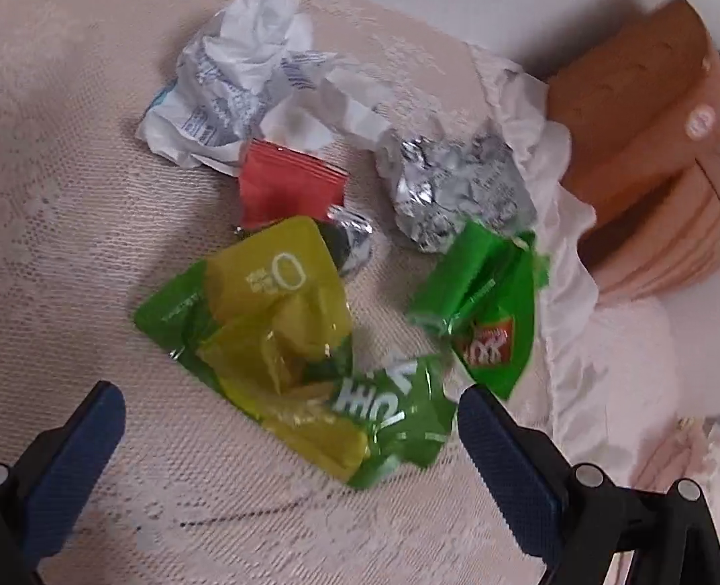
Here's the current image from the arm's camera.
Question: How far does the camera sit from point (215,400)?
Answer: Depth: 13.5 centimetres.

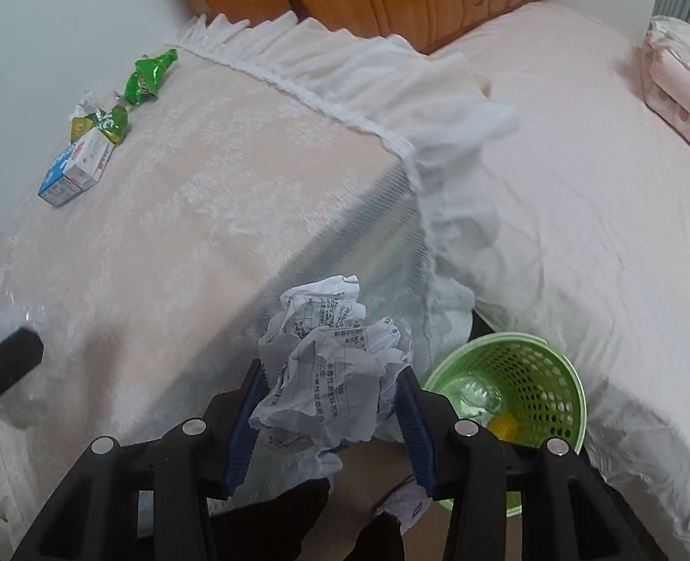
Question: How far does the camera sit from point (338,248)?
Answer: Depth: 19.0 centimetres.

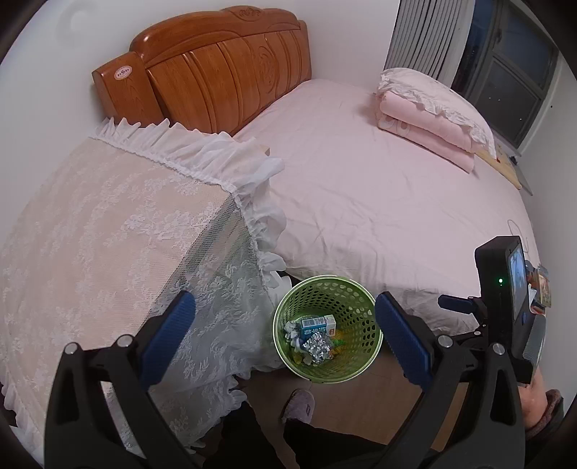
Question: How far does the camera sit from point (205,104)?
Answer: Depth: 64.1 centimetres.

